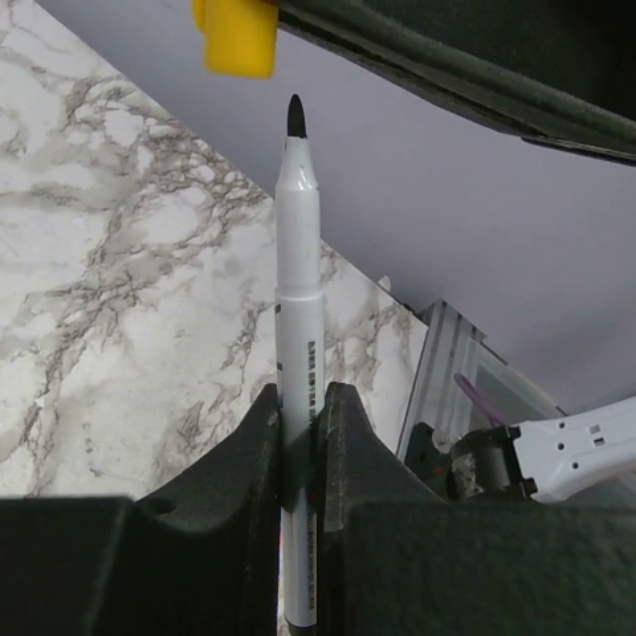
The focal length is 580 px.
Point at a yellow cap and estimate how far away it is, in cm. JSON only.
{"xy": [247, 43], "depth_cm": 8.6}
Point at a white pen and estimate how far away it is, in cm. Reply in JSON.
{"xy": [297, 188], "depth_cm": 10.4}
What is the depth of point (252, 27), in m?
0.085
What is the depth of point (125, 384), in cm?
46.9
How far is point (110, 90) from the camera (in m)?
0.624
